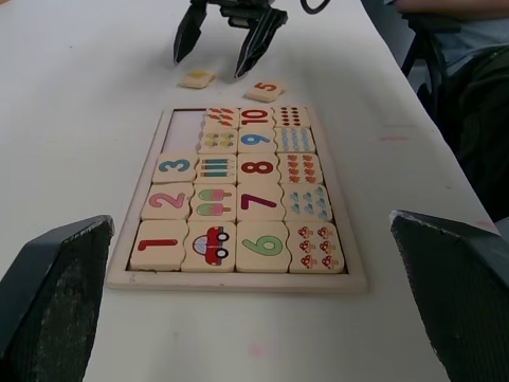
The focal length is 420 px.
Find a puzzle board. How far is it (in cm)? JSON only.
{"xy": [238, 205], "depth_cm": 24.8}
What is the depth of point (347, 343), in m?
0.181
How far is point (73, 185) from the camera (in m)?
0.281
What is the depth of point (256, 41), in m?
0.410
